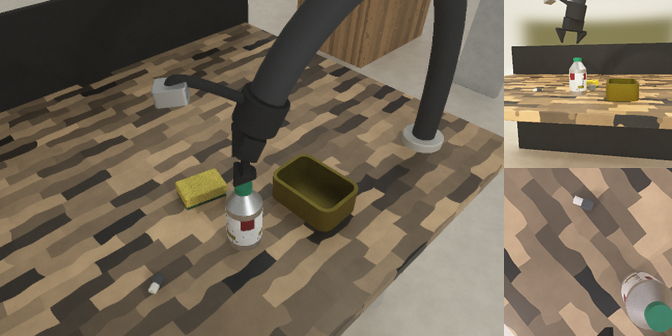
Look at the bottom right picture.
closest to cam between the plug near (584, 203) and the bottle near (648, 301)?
the bottle
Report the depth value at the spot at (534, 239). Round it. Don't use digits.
thirteen inches
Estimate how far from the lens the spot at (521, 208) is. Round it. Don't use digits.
thirteen inches
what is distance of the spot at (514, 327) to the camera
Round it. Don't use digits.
fourteen inches
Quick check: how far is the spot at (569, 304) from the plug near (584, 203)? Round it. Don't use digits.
seven inches
